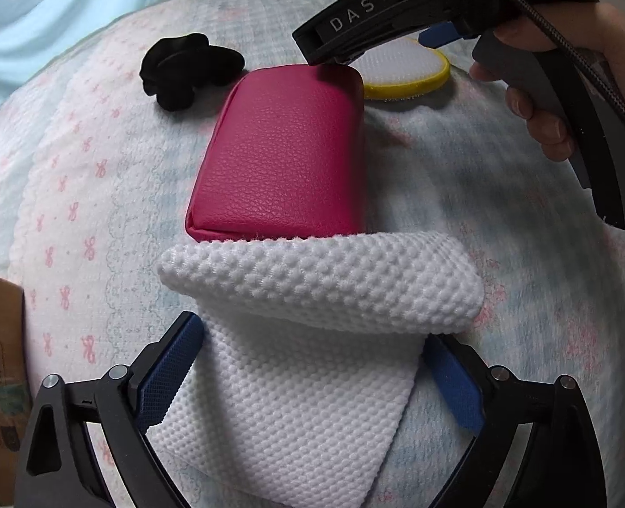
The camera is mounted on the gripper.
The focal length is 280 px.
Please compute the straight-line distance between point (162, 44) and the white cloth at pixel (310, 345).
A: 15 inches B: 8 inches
B

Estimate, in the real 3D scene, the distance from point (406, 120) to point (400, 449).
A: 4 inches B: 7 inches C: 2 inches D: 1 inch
B

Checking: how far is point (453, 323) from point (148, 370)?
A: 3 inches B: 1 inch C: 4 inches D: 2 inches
C

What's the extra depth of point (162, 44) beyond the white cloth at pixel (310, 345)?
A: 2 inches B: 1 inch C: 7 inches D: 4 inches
B

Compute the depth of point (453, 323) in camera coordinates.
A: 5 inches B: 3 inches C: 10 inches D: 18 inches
B

